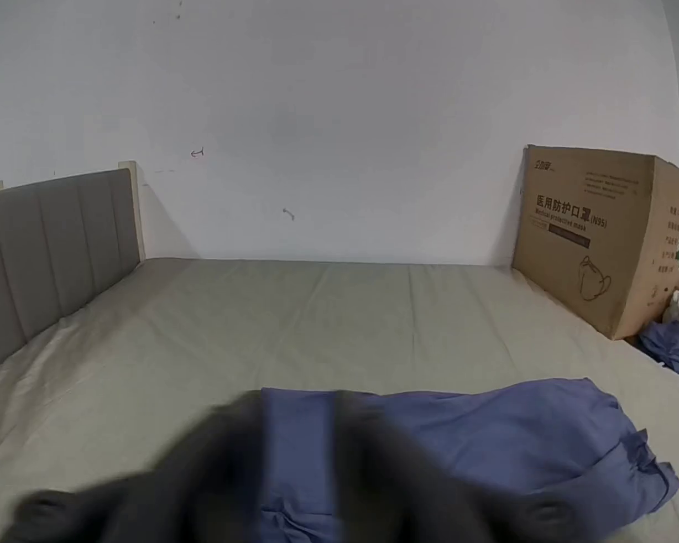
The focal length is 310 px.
Is the spot at pixel (461, 102) out past 2 m from the camera?
=> no
Give the depth of the spot at pixel (307, 412) relative to the camera. In m, please. Digits only.
=> 0.442
What's the depth to the spot at pixel (197, 150), in m? Digits only.
=> 0.984
Depth-wise, which is further back, the spot at pixel (272, 508) or the spot at pixel (485, 319)?
=> spot at pixel (485, 319)
what depth is the spot at pixel (147, 227) at
In m, please. Digits only.
=> 1.061
Give me the range from the camera to the spot at pixel (218, 206). In m, please. Digits only.
=> 1.064
Please give distance of the spot at pixel (272, 508) from the spot at pixel (218, 206). In m, please. Digits only.
=> 0.999
